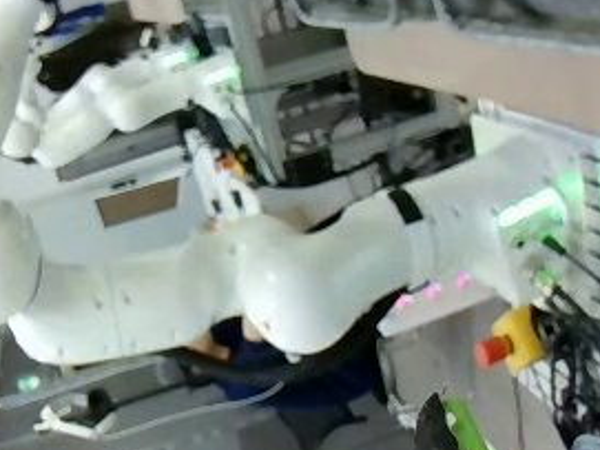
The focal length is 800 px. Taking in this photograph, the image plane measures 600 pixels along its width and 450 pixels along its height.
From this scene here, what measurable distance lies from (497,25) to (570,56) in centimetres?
7.0

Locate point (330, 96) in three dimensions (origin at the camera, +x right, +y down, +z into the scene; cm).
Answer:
(10.9, -42.7, 269.5)

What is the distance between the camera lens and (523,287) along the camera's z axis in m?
0.965

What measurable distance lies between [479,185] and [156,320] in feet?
1.305

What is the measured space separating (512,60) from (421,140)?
203.9 cm

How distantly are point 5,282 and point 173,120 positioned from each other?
249.4 centimetres

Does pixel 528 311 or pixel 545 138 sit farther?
pixel 528 311

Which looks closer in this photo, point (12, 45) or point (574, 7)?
point (574, 7)

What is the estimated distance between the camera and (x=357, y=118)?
2.696 meters

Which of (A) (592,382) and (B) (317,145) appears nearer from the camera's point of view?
(A) (592,382)

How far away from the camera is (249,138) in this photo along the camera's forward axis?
8.585 ft

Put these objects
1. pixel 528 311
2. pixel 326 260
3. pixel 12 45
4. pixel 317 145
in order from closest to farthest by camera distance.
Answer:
1. pixel 12 45
2. pixel 326 260
3. pixel 528 311
4. pixel 317 145

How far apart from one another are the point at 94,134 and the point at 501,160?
6.011 ft

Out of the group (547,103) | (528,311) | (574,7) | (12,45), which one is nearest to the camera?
(574,7)

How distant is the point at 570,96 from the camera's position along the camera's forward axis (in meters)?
0.618

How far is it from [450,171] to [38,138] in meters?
1.897

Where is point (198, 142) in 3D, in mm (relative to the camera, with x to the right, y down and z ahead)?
(-377, -306, 3005)

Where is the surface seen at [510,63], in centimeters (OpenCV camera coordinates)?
(18.6, -13.9, 68.5)

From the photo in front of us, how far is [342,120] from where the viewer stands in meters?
2.689

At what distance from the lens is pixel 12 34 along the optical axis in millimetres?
756

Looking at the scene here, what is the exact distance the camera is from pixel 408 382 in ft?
11.850

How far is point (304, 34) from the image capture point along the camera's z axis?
252.9 cm

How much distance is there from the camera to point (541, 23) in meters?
0.568
